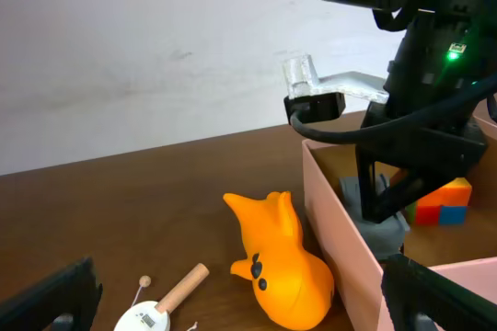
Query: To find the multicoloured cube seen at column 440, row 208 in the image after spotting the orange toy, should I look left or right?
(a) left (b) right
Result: (b) right
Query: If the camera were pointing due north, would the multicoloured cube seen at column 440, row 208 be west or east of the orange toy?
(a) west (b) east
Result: (b) east
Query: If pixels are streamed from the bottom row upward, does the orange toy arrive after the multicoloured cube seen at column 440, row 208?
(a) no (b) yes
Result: (a) no
